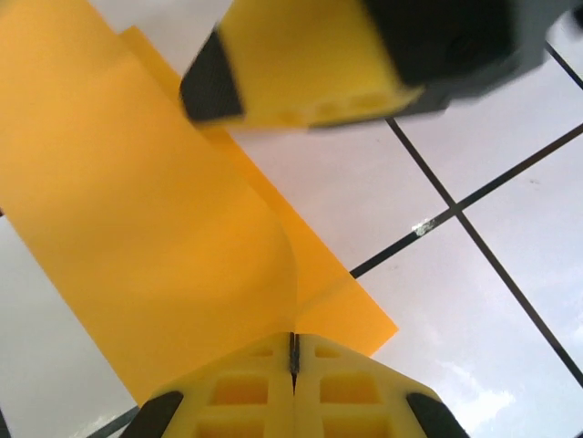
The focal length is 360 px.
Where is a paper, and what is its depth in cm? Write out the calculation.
Pixel: (154, 228)
Edges: (57, 289), (230, 138)
Apparent size = √((230 − 57)² + (289 − 138)²) = 230 px
True size ≈ 9.6 cm
Depth = focal length × true size ÷ apparent size = 360 × 9.6 ÷ 230 = 15.0 cm
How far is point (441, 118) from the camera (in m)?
0.174
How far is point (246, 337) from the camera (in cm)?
14.3
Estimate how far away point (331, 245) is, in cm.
15.5
